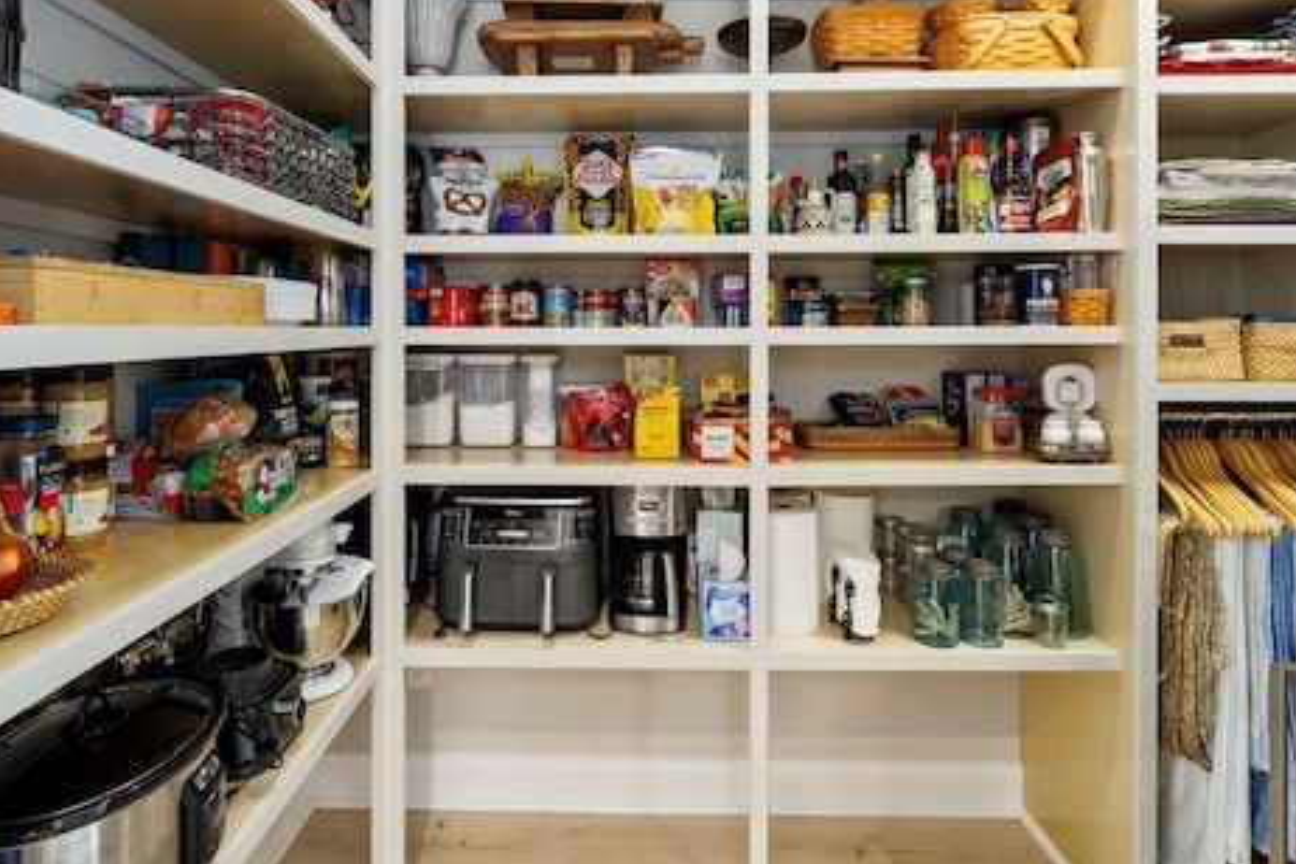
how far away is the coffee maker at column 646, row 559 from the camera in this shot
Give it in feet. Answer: 6.8 ft
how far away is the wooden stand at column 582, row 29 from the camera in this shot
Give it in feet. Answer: 6.7 ft
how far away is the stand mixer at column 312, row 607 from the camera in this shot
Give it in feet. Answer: 5.4 ft
